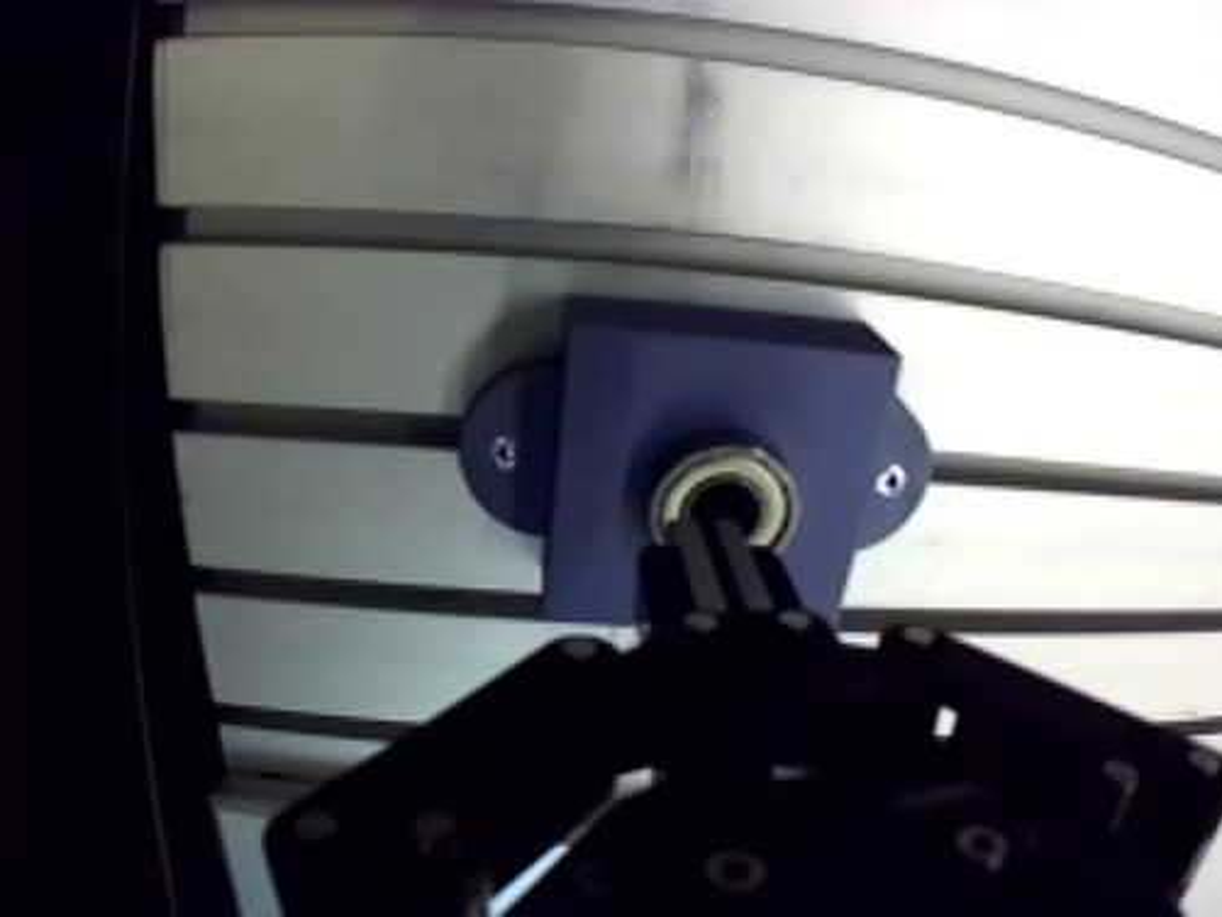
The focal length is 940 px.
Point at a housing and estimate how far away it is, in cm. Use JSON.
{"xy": [730, 379], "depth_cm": 20.1}
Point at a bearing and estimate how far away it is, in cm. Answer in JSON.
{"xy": [730, 469], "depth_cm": 20.1}
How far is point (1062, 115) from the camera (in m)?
0.199
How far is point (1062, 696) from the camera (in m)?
0.113
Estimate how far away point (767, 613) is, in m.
0.140
